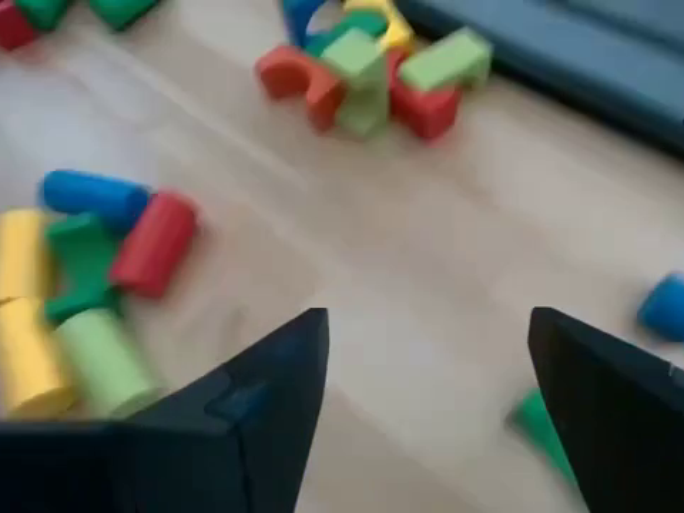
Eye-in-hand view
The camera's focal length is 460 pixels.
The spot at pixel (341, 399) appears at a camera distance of 24.8 centimeters.
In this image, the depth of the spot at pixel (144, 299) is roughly 29.5 centimeters.
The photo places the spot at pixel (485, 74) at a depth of 31.0 centimeters.
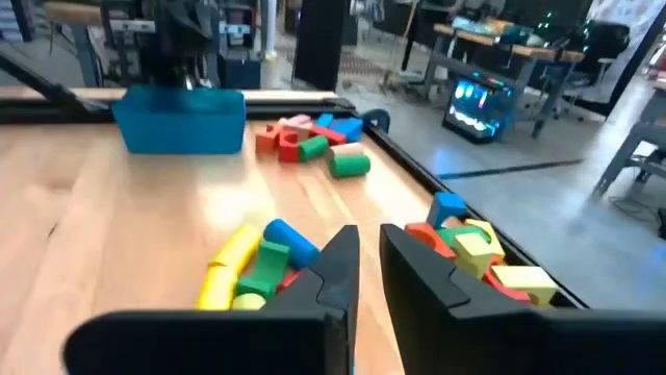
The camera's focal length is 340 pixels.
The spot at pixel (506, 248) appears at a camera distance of 40.7 centimeters.
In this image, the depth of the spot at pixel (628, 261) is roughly 183.8 centimeters.
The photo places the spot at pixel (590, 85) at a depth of 384.0 centimeters.
